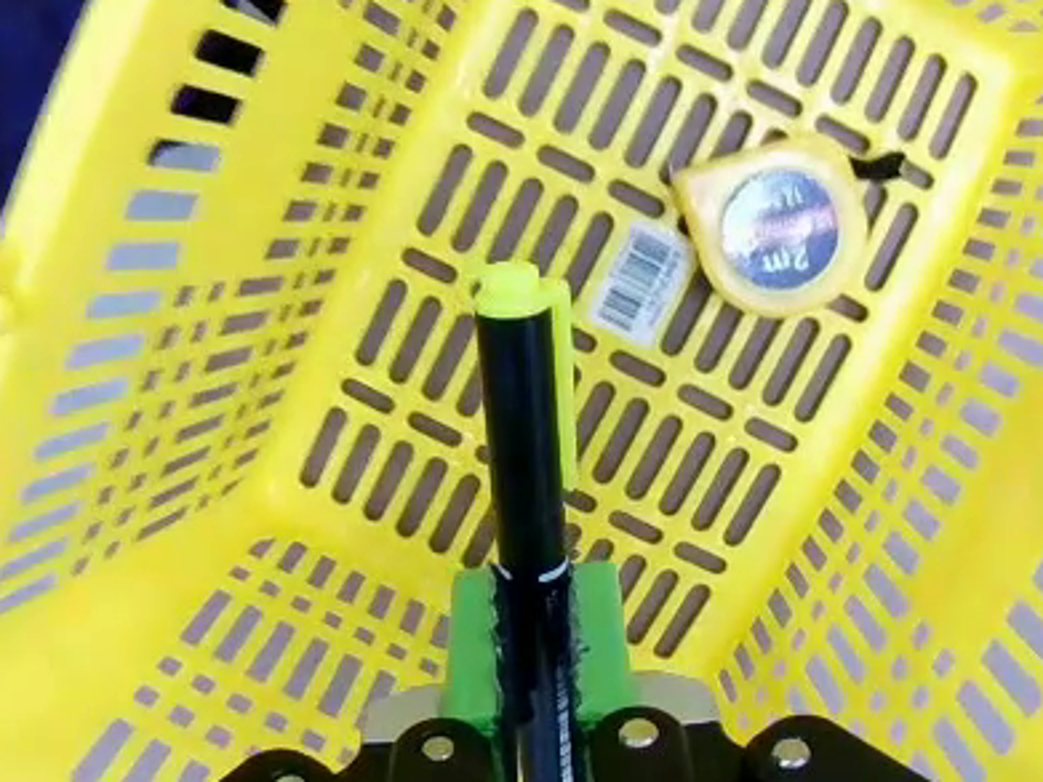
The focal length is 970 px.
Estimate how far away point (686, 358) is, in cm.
33.6
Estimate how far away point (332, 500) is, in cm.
36.0
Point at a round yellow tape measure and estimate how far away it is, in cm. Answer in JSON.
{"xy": [774, 209], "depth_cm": 30.3}
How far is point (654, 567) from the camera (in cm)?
34.9
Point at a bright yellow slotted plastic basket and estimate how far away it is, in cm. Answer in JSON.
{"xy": [182, 308], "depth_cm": 23.3}
